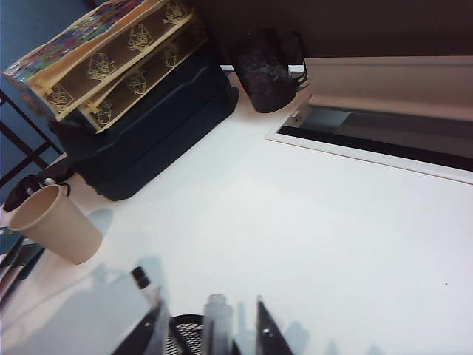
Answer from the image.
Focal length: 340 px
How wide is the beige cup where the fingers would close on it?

6.4 centimeters

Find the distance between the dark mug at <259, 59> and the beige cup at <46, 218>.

33.8 centimeters

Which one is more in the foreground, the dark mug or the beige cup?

the beige cup

